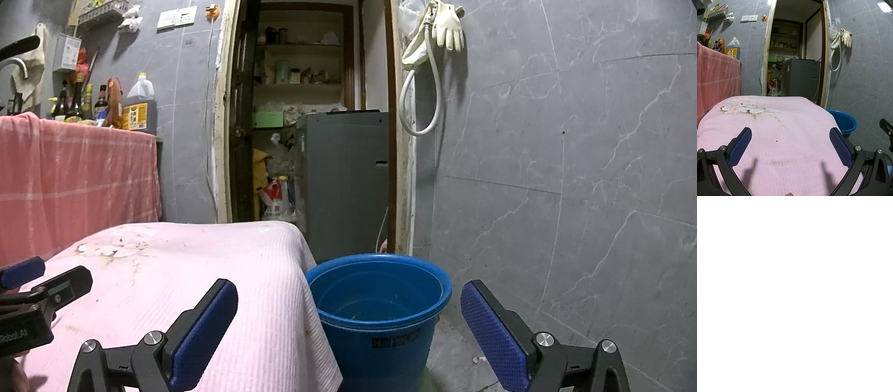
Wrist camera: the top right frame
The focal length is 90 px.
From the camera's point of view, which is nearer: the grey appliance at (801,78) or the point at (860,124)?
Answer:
the point at (860,124)
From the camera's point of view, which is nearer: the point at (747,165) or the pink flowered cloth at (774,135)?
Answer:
the point at (747,165)
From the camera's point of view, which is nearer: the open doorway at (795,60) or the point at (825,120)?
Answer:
the point at (825,120)
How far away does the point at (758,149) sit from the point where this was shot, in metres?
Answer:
0.135 metres
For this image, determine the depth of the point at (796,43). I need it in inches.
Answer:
79.4 inches
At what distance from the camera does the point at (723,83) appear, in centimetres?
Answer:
38.7 centimetres
